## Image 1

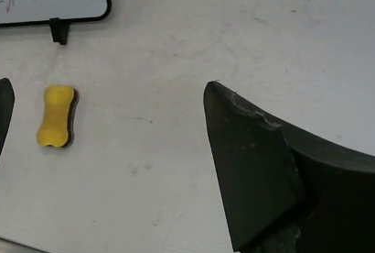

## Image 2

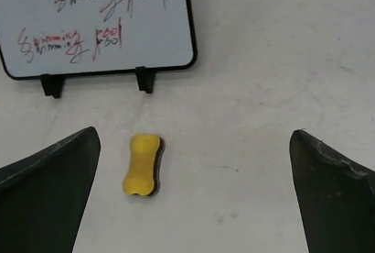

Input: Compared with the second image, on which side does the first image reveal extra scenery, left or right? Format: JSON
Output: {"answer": "right"}
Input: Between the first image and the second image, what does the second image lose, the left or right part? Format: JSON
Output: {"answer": "right"}
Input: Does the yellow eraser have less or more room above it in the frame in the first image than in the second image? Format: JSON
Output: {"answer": "less"}
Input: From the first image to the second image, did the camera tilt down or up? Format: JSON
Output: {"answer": "up"}
